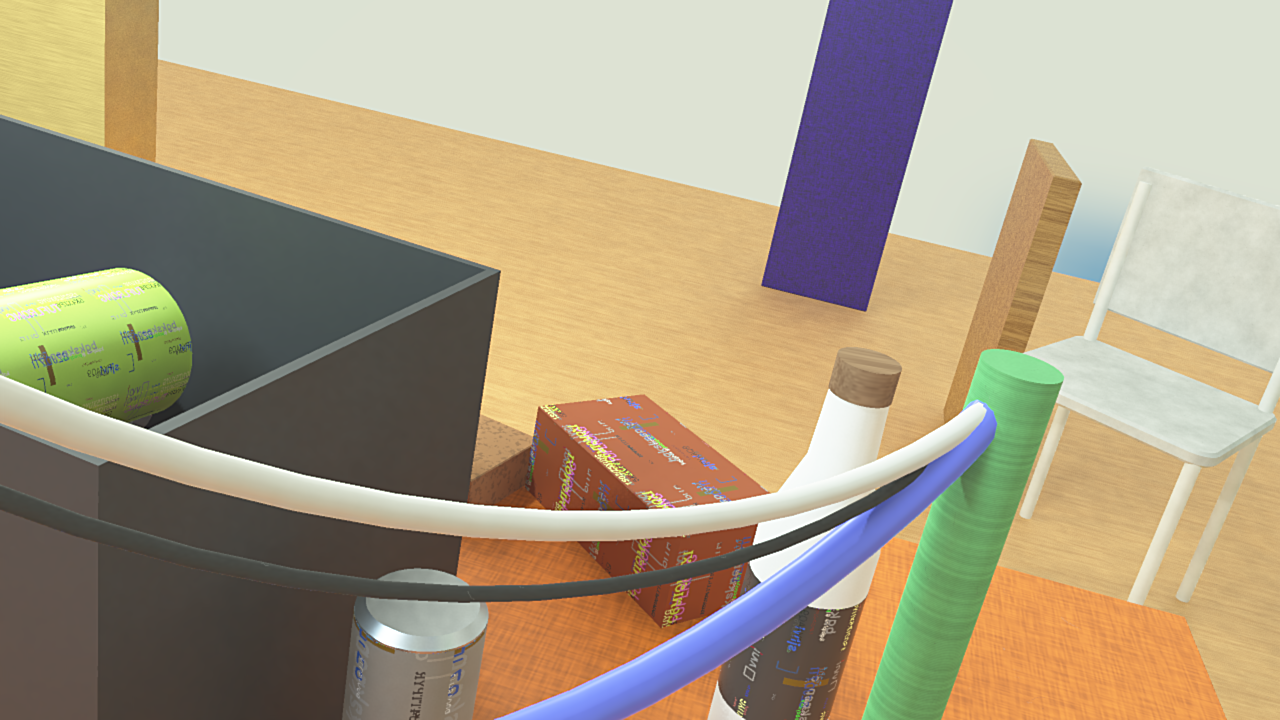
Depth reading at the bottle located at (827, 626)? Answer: Around 53.7 centimetres
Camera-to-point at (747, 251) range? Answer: Around 434.2 centimetres
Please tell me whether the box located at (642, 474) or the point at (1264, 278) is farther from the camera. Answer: The point at (1264, 278)
